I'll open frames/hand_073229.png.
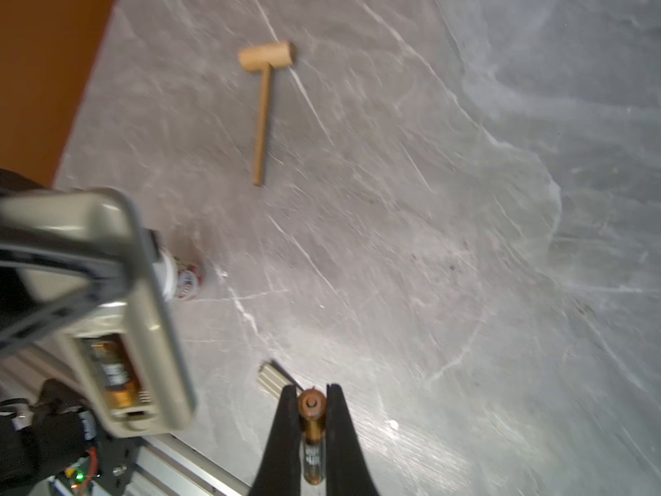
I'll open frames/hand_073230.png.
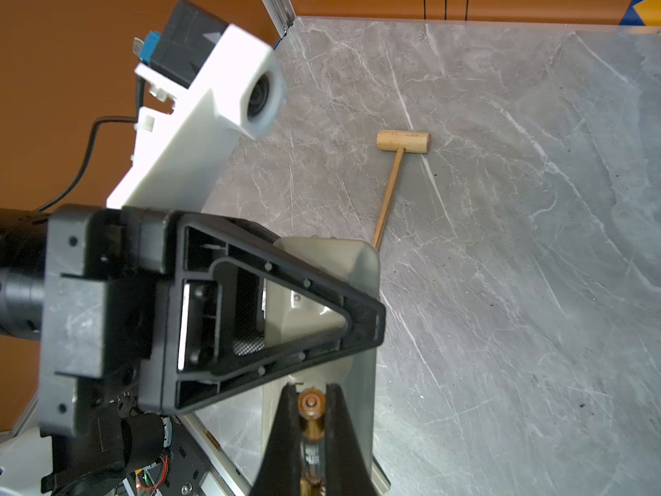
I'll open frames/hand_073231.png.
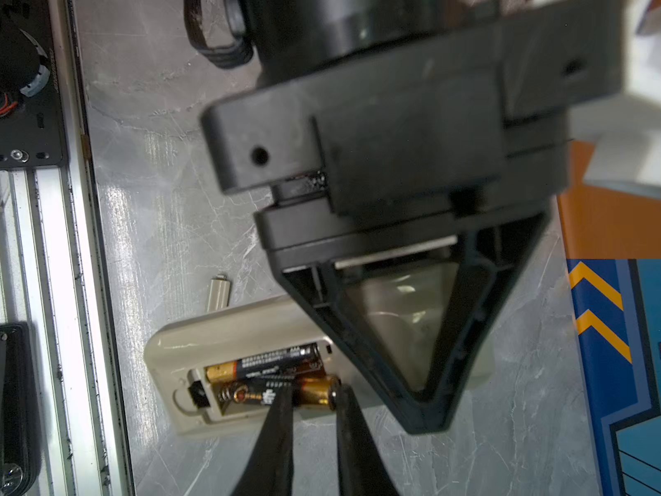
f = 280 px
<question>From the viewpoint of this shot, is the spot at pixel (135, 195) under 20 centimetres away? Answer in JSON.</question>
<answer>{"estimate": false}</answer>
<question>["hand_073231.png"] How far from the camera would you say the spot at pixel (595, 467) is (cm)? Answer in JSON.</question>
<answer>{"estimate_cm": 53.0}</answer>
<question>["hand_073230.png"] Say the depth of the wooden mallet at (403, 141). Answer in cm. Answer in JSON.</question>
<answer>{"estimate_cm": 40.0}</answer>
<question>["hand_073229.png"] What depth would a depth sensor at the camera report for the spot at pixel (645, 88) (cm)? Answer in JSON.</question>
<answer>{"estimate_cm": 26.4}</answer>
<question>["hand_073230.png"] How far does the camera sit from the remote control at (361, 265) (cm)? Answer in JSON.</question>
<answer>{"estimate_cm": 11.4}</answer>
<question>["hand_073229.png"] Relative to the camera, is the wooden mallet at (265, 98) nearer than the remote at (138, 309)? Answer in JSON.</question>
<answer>{"estimate": false}</answer>
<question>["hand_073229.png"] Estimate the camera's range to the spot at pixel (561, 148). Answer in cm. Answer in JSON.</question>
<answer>{"estimate_cm": 27.5}</answer>
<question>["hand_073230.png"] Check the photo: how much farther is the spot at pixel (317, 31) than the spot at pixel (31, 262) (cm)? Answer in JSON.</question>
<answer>{"estimate_cm": 47.4}</answer>
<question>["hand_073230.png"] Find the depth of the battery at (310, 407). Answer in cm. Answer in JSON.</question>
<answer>{"estimate_cm": 8.1}</answer>
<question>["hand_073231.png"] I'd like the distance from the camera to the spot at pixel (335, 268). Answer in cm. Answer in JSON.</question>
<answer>{"estimate_cm": 6.9}</answer>
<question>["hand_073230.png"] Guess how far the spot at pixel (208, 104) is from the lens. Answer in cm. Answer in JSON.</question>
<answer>{"estimate_cm": 10.8}</answer>
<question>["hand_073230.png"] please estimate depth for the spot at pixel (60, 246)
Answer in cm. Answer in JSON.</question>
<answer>{"estimate_cm": 7.7}</answer>
